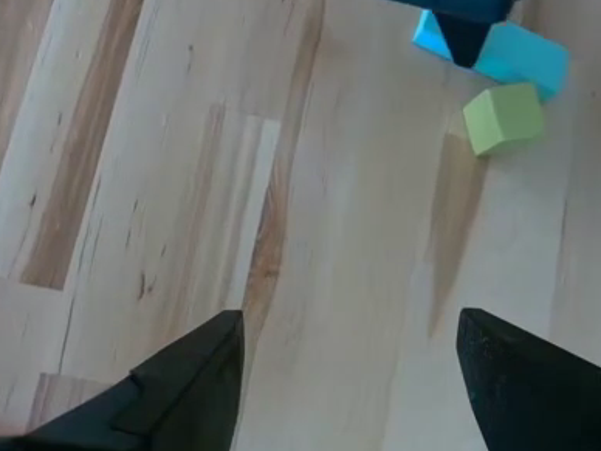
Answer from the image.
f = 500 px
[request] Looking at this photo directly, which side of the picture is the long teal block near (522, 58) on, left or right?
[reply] right
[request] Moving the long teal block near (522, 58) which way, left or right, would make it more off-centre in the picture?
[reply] right
